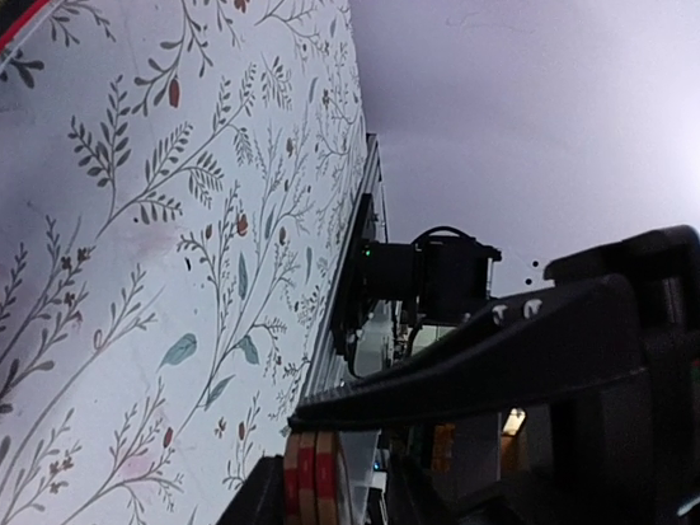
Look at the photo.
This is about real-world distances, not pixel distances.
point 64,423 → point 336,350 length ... 12.8 in
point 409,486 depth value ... 3.1 in
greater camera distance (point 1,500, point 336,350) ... Point 336,350
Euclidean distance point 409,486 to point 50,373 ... 3.7 in
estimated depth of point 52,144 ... 3.6 in
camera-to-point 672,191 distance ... 21.8 in
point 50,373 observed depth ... 3.7 in
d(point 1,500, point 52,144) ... 3.7 in
